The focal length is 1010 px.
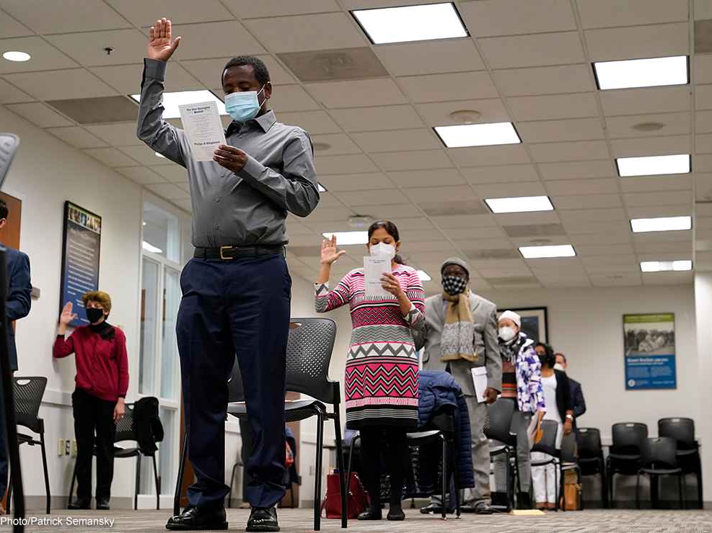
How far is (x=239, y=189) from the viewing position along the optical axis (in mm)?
3001

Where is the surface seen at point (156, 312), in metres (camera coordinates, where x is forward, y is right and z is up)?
(10.51, -2.08, -0.48)

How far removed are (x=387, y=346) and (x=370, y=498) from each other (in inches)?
30.1

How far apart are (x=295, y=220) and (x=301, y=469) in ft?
15.8

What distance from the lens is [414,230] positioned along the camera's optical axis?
12076mm

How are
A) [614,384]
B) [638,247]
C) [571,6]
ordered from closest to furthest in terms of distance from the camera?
1. [571,6]
2. [638,247]
3. [614,384]

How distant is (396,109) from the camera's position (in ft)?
26.2

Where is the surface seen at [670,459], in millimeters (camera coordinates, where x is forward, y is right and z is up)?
(13230, 4109, -2521)

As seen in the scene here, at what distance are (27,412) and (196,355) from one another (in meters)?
3.42

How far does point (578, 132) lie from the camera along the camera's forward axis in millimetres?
8500

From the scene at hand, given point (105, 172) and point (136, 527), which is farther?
point (105, 172)

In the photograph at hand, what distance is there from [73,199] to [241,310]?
6384 millimetres

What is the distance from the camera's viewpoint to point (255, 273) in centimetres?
294

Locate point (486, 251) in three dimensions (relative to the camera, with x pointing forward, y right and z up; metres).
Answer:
(13.27, 1.71, 0.20)

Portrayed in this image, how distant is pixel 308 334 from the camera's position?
3.74m

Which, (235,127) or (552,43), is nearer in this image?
(235,127)

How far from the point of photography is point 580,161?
367 inches

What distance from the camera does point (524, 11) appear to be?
20.4ft

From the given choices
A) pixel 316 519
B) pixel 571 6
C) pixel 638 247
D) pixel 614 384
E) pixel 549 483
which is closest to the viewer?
pixel 316 519

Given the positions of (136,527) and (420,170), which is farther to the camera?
(420,170)

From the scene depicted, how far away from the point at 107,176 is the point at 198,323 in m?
6.93

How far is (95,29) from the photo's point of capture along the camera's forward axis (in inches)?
256

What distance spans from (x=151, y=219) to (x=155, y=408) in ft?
9.67
